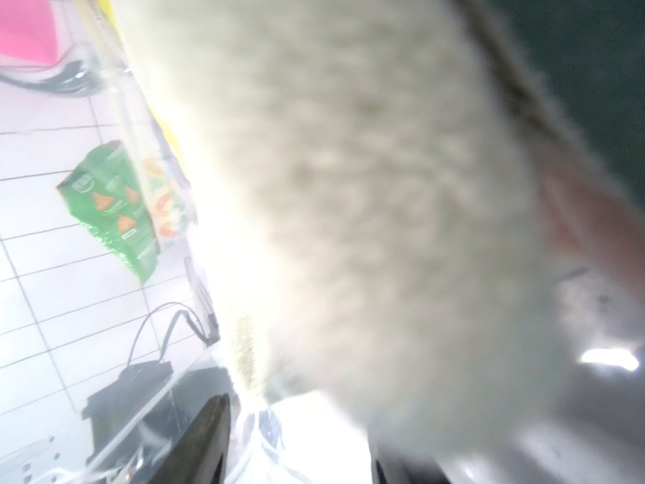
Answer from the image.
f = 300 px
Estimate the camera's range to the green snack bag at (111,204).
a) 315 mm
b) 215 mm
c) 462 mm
a
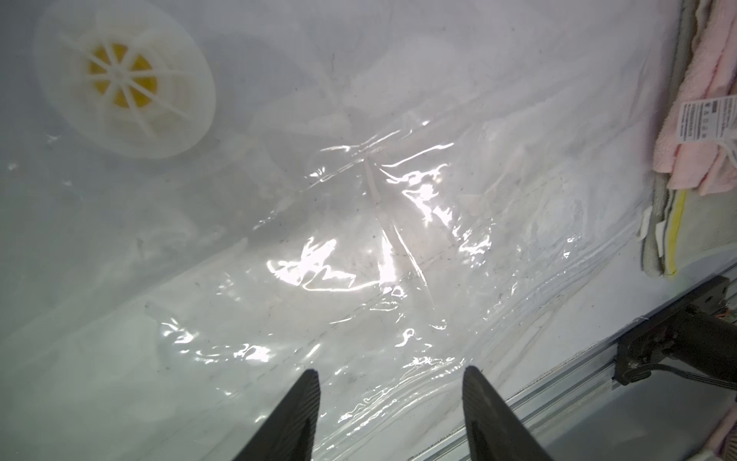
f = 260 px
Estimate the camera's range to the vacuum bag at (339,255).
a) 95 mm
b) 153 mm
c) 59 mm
b
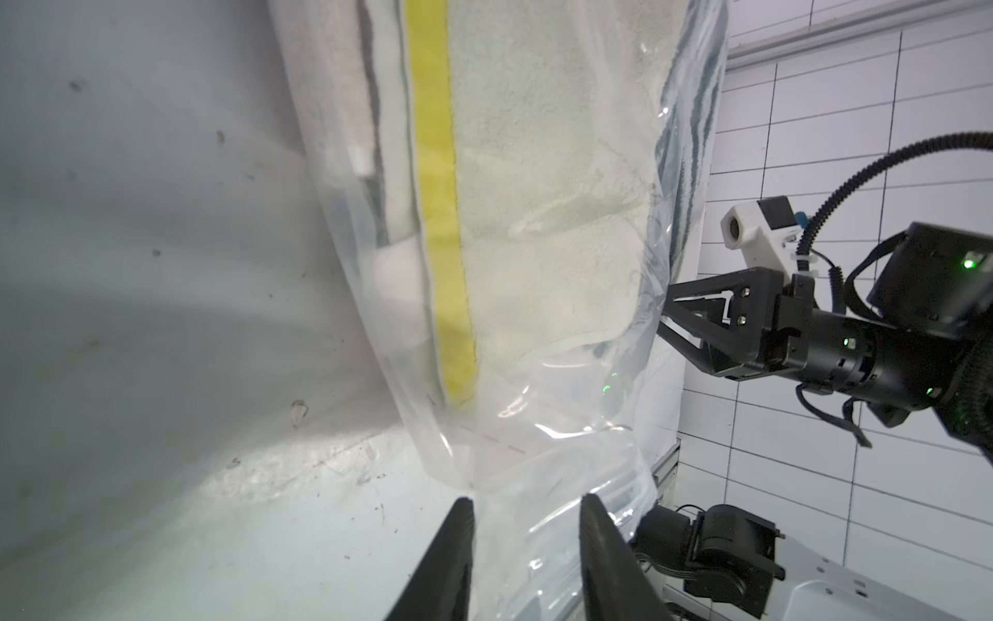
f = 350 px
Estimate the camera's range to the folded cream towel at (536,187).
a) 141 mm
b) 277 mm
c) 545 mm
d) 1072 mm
a
